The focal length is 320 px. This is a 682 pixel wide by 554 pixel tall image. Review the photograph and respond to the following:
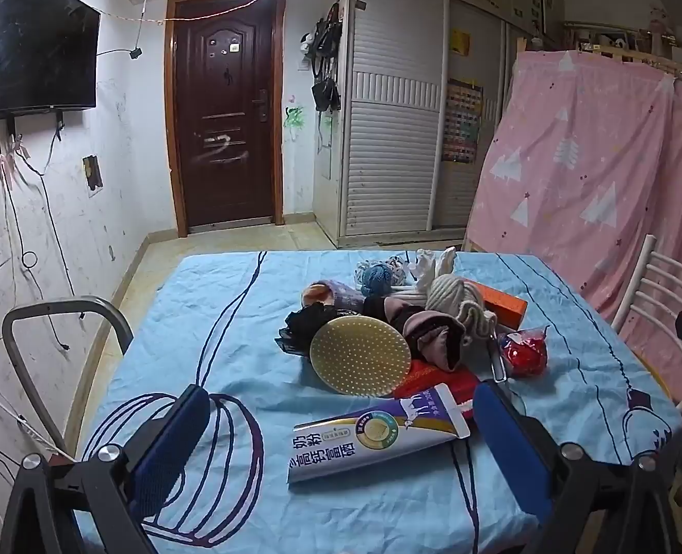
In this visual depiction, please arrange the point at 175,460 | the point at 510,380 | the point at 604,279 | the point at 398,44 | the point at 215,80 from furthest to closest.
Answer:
the point at 215,80, the point at 398,44, the point at 604,279, the point at 510,380, the point at 175,460

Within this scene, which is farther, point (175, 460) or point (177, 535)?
point (177, 535)

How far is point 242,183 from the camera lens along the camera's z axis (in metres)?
2.421

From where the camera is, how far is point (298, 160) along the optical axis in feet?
8.044

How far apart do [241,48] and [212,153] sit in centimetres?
88.9

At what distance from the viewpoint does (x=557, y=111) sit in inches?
46.68

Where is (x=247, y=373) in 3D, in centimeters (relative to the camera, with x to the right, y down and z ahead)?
(-7.8, 7.9, 24.7)

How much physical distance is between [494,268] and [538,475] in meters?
0.427

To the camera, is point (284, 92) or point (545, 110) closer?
point (545, 110)

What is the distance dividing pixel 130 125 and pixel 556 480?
2.690 meters

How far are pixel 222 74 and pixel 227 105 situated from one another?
0.273 m

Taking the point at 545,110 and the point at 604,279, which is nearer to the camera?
the point at 604,279

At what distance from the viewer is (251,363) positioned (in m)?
0.257

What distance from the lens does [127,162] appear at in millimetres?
1829

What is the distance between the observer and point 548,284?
413 millimetres

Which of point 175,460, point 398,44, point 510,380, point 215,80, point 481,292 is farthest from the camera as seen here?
point 215,80

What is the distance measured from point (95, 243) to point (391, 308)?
1.685 m

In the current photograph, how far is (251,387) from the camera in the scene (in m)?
0.229

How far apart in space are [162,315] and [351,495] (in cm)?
26.8

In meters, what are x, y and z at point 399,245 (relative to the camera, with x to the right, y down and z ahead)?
(0.433, -0.235, 2.337)

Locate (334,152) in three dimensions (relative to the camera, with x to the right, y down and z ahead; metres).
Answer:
(-0.042, -0.832, 2.012)

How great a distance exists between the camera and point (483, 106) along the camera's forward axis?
2.073m

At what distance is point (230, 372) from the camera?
0.809 feet
